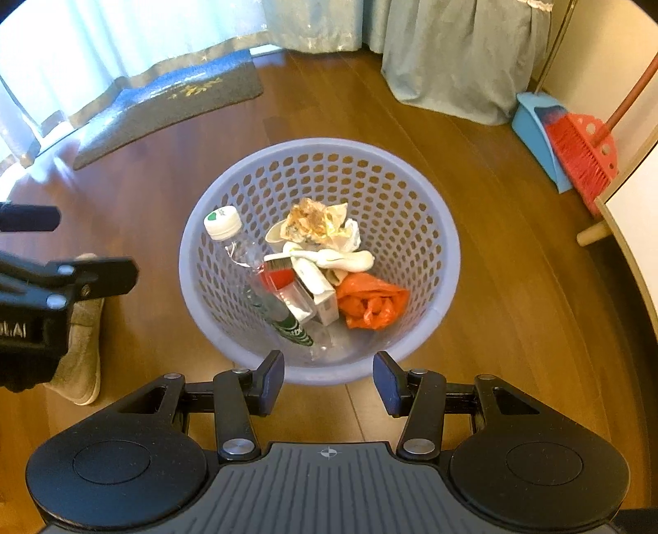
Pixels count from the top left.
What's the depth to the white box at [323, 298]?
The depth is 32.6 centimeters.
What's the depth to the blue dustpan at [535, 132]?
The depth is 52.2 centimeters.
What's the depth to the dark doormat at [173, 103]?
The depth is 66.3 centimeters.
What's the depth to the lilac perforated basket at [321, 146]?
The depth is 30.5 centimeters.
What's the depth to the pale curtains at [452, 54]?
The depth is 50.7 centimeters.
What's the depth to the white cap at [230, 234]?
The depth is 26.7 centimeters.
